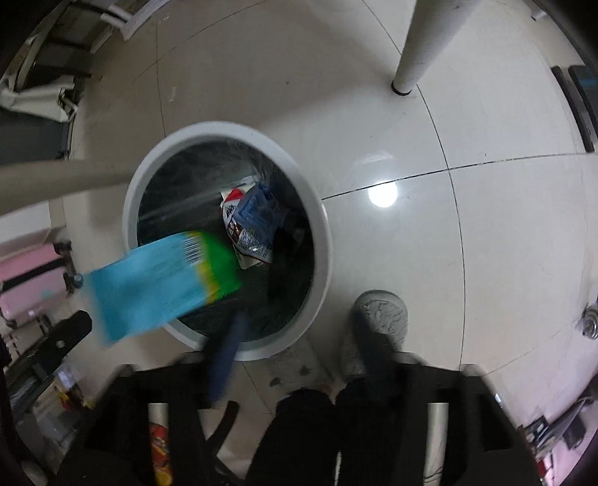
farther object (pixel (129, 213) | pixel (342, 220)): pixel (342, 220)
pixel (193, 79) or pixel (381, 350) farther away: pixel (193, 79)
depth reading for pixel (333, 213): 412 millimeters
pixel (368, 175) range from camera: 381 millimeters
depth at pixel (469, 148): 318 millimeters
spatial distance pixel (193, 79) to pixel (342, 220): 477 millimeters
